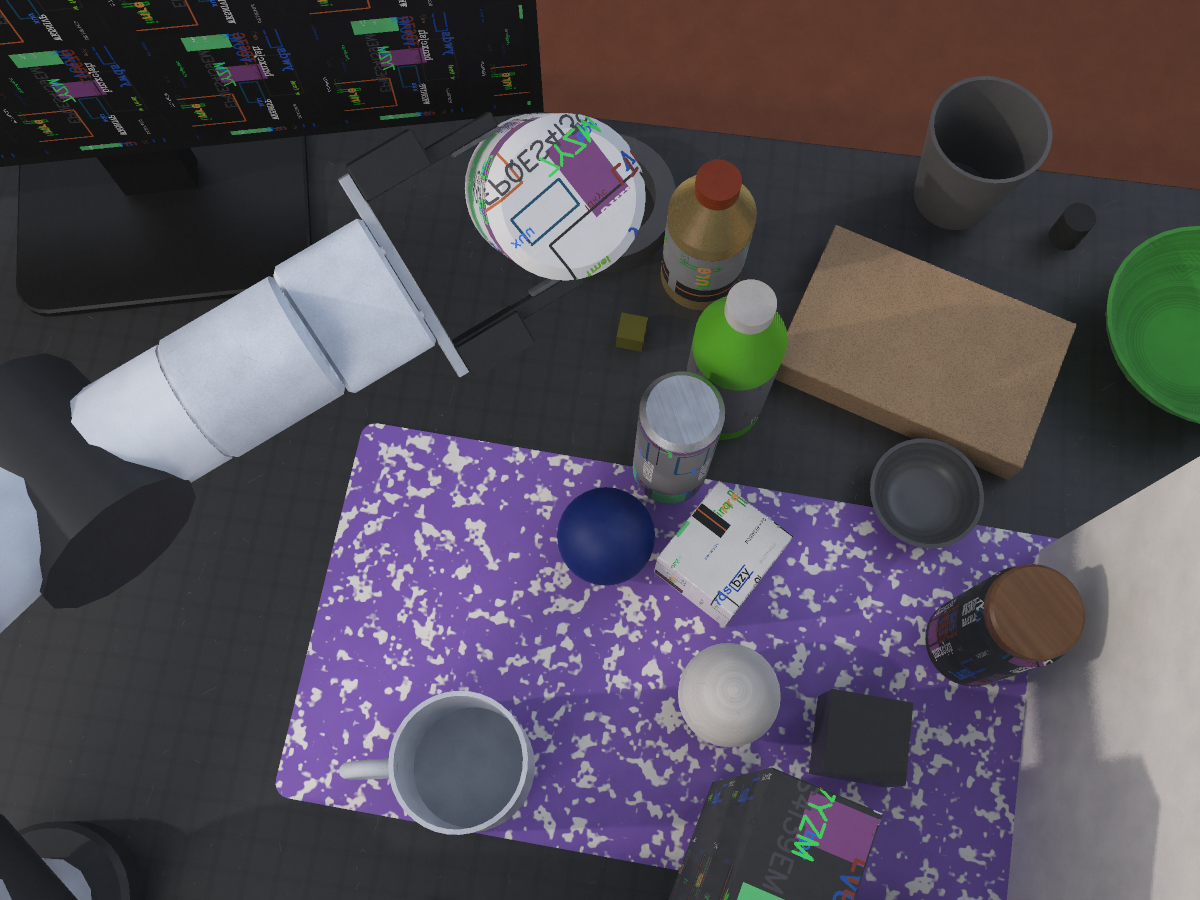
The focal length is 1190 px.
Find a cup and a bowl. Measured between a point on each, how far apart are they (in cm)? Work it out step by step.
Cup: at (982, 146), depth ≈ 90.2 cm
Bowl: at (927, 493), depth ≈ 84.6 cm
Offset in the image plane ≈ 26.8 cm
Depth offset = 90.2 - 84.6 = 5.6 cm
Straight-line distance = sqrt(offset in the image plane^2 + depth offset^2) = sqrt(26.8^2 + 5.6^2) = 27.4 cm
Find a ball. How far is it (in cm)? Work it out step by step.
Position in the image: (729, 695)
Edges: (729, 643), (729, 746)
Apparent size = 746 - 643 = 103 px
Physical size ≈ 6.5 cm
Distance = focal length * physical size / apparent size = 1190 * 6.5 / 103 = 75.1 cm
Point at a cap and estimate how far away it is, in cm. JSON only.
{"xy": [1072, 226], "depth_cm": 88.0}
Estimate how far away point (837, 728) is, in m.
0.752
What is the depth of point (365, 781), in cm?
79.0
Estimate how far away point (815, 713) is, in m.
0.805
